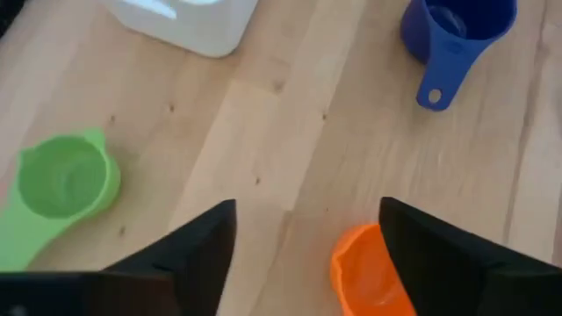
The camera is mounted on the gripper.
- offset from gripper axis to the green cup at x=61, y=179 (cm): left 18 / down 3
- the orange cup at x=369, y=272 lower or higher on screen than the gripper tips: lower
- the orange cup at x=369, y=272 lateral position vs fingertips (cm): right 6
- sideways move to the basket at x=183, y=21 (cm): left 9
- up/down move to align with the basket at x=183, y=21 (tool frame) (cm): up 8
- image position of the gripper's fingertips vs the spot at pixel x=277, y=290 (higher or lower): higher
